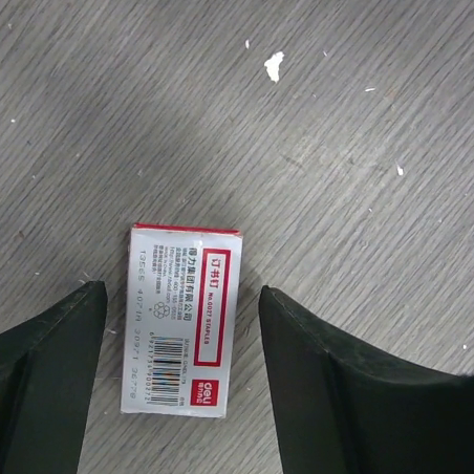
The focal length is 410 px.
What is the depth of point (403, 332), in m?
0.17
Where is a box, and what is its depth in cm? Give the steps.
Position in the image: (182, 268)
Edges: (175, 414), (187, 228)
Size in the image = sqrt((187 - 175)^2 + (414 - 228)^2) = 186 px
Real size ≈ 6.9 cm
Distance = focal length * real size / size in the image = 410 * 6.9 / 186 = 15.2 cm
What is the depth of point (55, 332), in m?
0.10
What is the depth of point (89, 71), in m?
0.15
